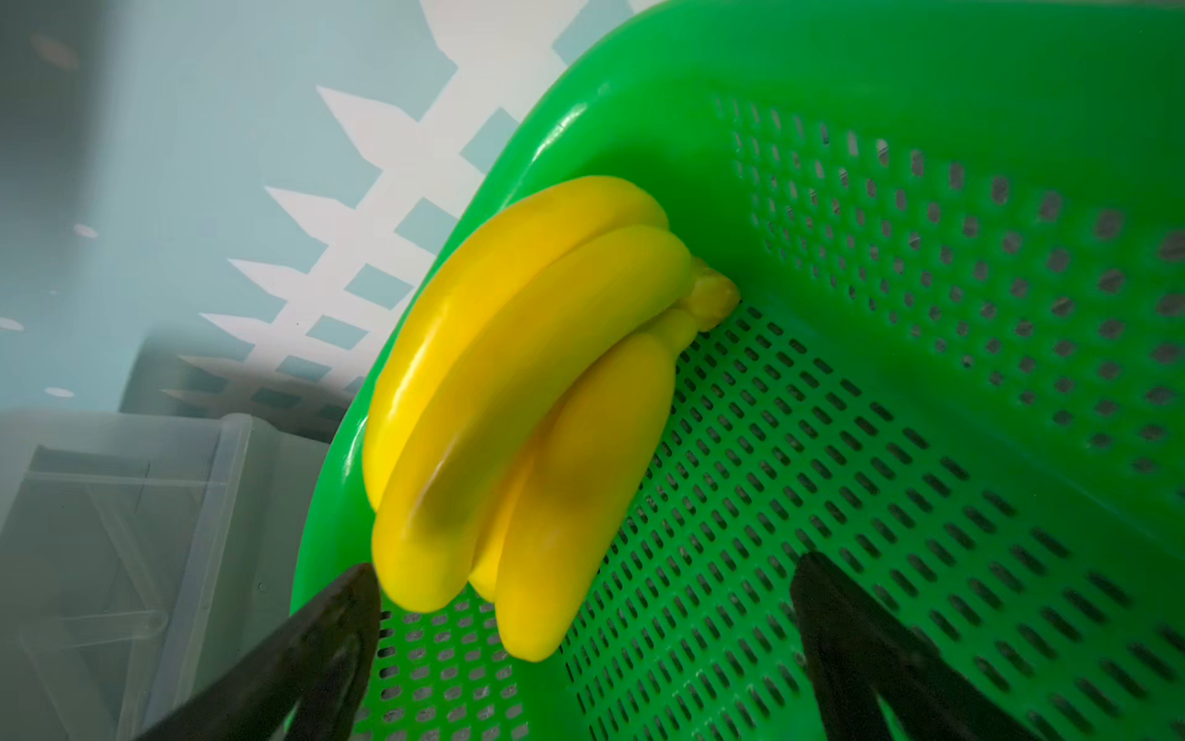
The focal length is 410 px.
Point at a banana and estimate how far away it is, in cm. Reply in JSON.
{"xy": [574, 212], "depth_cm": 12.4}
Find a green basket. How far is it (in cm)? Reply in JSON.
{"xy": [915, 165], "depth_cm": 9.2}
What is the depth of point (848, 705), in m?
0.080
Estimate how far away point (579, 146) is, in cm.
15.8
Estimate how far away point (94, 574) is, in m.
0.211
